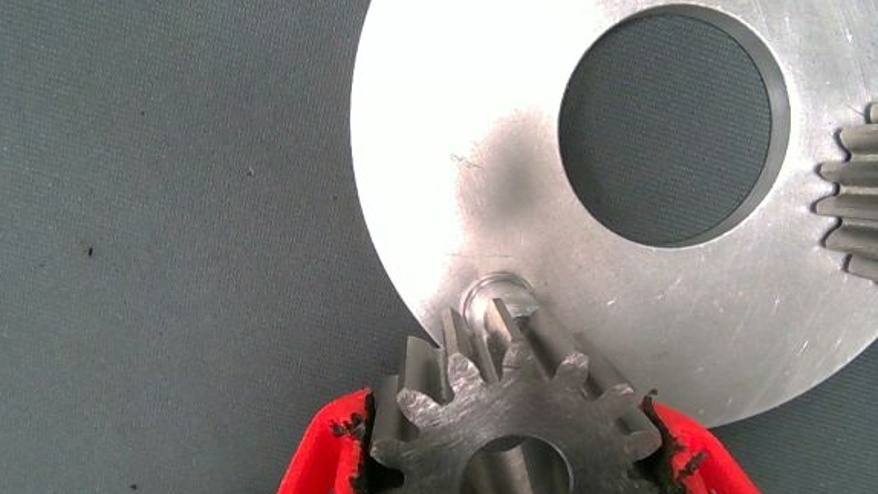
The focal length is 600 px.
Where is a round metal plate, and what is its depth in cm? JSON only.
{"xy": [734, 320], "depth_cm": 13.5}
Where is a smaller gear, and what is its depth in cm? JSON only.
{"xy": [510, 470], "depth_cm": 9.1}
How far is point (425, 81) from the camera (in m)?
0.123
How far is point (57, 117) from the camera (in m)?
0.127
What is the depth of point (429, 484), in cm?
8.1
